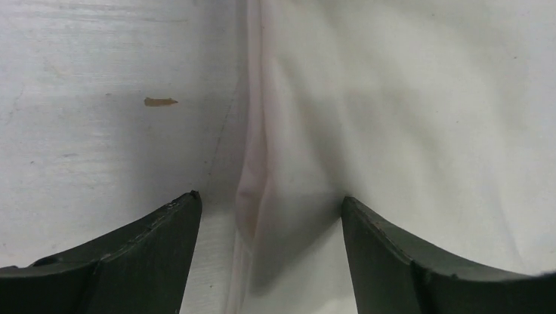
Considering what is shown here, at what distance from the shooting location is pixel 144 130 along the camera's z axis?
0.134m

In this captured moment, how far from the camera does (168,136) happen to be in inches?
5.42

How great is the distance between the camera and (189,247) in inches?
5.41

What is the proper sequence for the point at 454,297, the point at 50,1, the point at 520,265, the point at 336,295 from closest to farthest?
1. the point at 454,297
2. the point at 50,1
3. the point at 336,295
4. the point at 520,265

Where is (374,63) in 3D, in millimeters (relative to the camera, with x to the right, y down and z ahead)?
(42, -41, 144)

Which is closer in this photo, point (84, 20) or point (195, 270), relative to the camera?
point (84, 20)

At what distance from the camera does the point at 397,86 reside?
0.151 m

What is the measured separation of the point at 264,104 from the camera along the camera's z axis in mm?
139

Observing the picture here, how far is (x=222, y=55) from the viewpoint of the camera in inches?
5.11

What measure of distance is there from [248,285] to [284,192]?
61 mm

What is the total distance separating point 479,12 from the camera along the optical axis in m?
0.150

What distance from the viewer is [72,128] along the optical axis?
0.127m

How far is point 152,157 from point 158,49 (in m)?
0.044

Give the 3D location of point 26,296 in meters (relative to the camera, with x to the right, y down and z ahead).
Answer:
(-0.040, 0.022, 0.051)

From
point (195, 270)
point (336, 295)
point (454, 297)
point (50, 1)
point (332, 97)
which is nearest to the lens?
point (454, 297)

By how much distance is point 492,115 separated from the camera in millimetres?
175

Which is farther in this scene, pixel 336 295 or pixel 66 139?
pixel 336 295

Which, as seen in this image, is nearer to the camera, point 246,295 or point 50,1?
point 50,1

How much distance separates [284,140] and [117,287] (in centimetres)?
8.8

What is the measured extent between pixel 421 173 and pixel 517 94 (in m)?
0.068

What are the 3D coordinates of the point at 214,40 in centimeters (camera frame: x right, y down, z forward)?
(-2.5, -4.5, 12.7)

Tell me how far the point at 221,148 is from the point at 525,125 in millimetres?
173

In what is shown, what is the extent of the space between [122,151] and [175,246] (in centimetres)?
4.7
